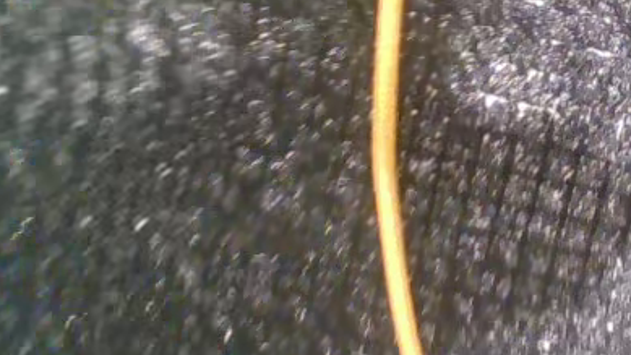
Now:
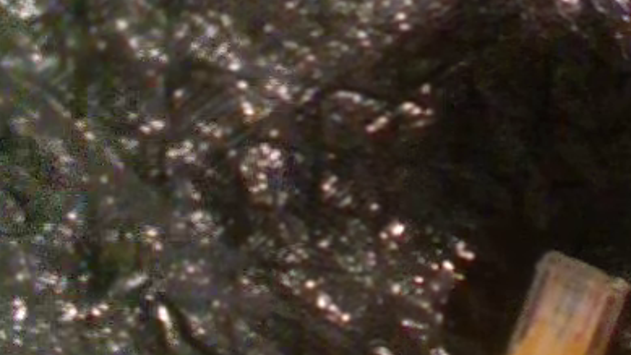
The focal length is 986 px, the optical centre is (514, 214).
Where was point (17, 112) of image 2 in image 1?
out of view
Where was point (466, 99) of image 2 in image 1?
out of view
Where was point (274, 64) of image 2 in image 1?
out of view
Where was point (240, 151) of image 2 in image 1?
out of view
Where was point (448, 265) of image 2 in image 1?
out of view
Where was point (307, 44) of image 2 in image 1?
out of view
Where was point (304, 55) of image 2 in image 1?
out of view
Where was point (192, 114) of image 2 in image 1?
out of view
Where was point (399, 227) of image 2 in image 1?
out of view
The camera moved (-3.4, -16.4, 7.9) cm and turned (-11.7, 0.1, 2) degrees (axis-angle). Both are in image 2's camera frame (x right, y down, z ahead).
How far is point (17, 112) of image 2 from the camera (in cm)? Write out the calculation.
In image 1: out of view, so can't triangulate
Estimated depth ~ 11.8 cm
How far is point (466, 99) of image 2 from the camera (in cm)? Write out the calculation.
In image 1: out of view, so can't triangulate
Estimated depth ~ 12.4 cm
